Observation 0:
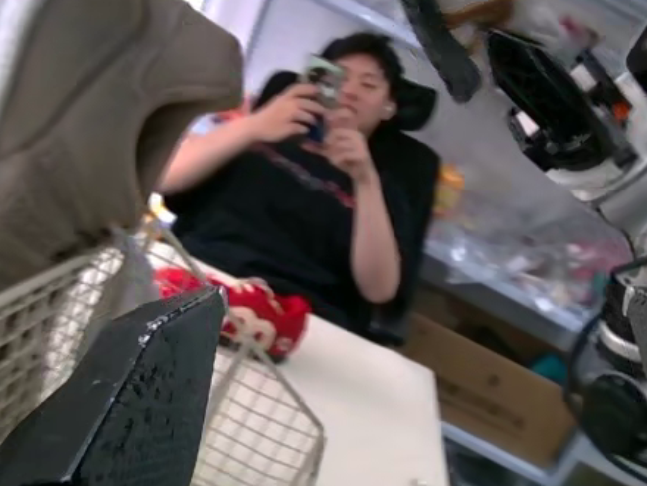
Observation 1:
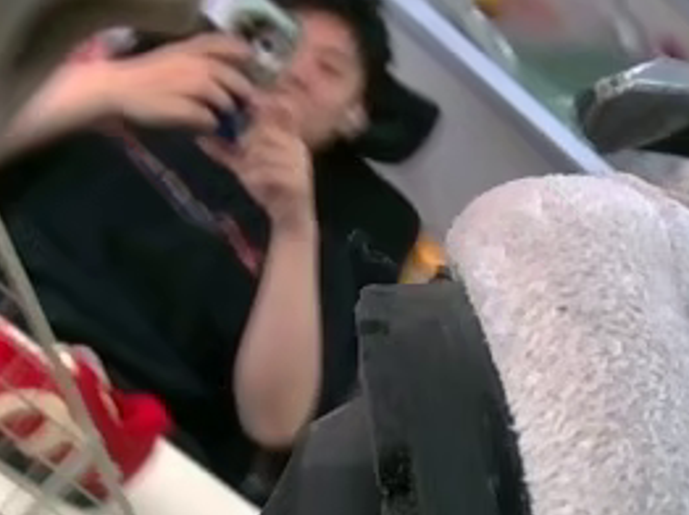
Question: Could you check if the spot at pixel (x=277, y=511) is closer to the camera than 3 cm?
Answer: No.

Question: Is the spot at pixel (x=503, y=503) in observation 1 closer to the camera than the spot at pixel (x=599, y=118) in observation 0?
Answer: Yes.

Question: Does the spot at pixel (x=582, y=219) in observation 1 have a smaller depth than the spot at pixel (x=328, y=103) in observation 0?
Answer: Yes.

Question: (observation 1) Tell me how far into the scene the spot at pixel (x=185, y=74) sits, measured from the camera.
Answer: 101.8 cm.

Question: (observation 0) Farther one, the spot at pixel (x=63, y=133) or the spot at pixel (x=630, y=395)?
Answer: The spot at pixel (x=630, y=395).

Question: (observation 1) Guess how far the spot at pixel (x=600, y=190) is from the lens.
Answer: 7.8 cm.

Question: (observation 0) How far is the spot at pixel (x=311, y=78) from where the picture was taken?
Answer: 101.5 cm.

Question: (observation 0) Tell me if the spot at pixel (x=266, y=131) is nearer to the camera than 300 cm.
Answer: Yes.

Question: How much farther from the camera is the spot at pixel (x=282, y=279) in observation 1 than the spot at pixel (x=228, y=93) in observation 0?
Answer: 85.5 cm.

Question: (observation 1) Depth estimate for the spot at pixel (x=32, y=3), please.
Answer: 23.6 cm.

